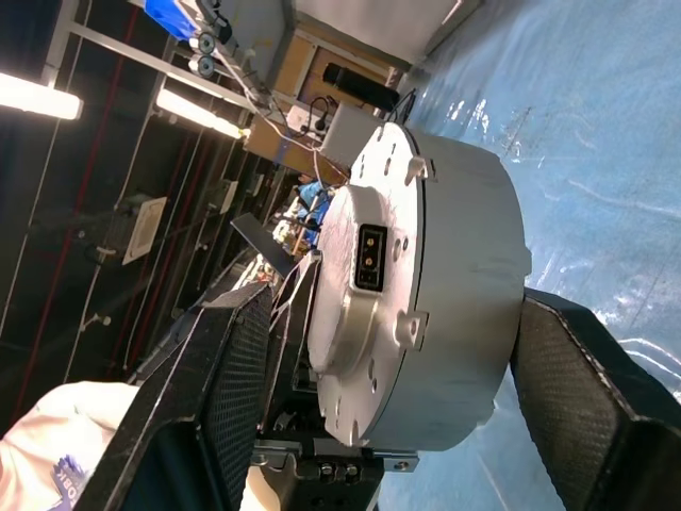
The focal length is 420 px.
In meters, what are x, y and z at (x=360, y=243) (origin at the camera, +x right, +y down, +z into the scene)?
(0.006, -0.003, 0.103)

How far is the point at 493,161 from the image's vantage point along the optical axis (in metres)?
0.101

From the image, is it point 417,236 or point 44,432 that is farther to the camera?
point 44,432

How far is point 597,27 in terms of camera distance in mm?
327

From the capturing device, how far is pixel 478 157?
100 mm

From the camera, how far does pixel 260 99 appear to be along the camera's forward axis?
1111mm

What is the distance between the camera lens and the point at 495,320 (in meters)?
0.085

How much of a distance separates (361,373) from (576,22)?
0.406 m

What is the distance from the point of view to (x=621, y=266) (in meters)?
0.213

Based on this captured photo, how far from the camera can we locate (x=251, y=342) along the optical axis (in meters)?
0.084

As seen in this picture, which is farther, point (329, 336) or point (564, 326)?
point (329, 336)

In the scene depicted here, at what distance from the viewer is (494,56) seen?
0.550 metres

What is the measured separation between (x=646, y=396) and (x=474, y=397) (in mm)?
35

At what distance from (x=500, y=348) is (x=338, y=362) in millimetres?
42

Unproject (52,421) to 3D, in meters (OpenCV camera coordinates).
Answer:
(-0.595, 0.346, 0.872)

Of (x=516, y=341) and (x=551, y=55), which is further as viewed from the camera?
(x=551, y=55)

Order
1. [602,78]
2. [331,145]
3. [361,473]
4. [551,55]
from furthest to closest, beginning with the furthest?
[331,145] → [551,55] → [602,78] → [361,473]

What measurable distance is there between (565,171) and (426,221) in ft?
0.853

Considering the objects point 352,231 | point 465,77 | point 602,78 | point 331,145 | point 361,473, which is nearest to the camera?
point 352,231

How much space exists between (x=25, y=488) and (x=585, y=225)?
1.063 meters

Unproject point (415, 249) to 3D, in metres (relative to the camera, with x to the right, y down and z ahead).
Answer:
(0.016, -0.001, 0.083)

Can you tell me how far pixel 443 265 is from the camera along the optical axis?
83 millimetres
